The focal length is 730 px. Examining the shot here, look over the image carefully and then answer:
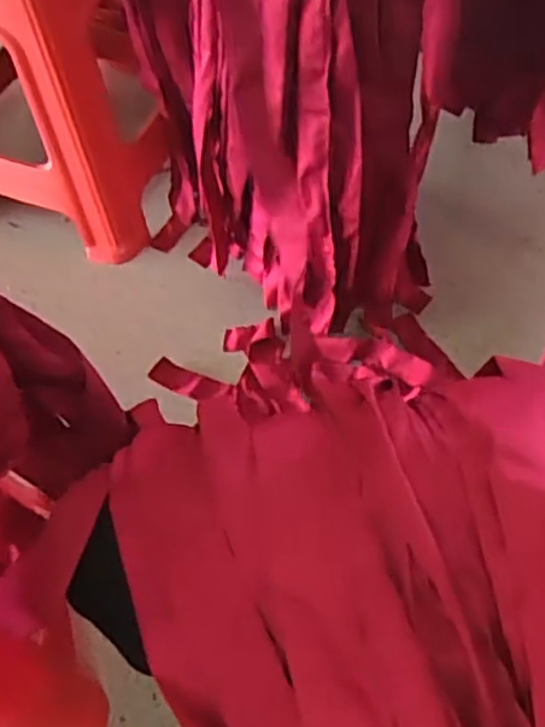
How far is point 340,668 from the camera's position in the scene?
0.362 meters

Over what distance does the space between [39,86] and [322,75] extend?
17.68 inches

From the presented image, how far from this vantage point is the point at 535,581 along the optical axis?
1.136ft

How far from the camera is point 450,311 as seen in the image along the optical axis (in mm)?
1157

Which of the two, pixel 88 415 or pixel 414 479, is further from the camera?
pixel 88 415

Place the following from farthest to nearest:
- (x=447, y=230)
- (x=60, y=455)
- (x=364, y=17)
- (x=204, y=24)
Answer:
(x=447, y=230) → (x=204, y=24) → (x=364, y=17) → (x=60, y=455)

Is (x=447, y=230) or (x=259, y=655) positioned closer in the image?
(x=259, y=655)

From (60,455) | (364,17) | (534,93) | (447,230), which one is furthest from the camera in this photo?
(447,230)

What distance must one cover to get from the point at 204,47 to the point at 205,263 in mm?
448

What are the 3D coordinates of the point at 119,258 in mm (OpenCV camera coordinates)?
(-258, -178, 1239)

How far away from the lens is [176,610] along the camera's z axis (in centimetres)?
40.3

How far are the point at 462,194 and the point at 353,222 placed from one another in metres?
0.404

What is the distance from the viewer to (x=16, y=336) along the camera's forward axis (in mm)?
558

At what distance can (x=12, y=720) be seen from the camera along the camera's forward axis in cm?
71.6

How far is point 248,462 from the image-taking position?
1.390 ft

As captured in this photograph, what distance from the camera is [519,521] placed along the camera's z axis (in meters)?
0.363

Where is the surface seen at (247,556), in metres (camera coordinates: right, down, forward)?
(-0.013, 0.105, 0.398)

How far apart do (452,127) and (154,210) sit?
0.534m

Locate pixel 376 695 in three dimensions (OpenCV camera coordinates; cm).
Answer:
(5.0, 16.0, 35.1)

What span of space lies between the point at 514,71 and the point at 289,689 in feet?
3.119

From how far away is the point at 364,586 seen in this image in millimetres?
372

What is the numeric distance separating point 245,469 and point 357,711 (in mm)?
140

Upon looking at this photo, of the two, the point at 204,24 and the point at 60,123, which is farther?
the point at 60,123
